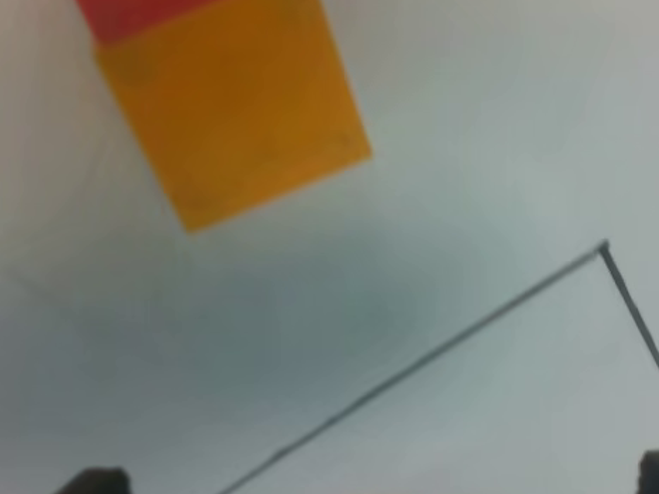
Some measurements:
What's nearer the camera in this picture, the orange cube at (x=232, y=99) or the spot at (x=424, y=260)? the orange cube at (x=232, y=99)
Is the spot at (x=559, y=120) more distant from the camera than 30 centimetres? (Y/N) N
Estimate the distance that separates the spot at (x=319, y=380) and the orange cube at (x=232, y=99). 10.7 centimetres
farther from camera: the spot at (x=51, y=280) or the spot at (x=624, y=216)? the spot at (x=624, y=216)
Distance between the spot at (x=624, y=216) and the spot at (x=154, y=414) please 14.4 centimetres
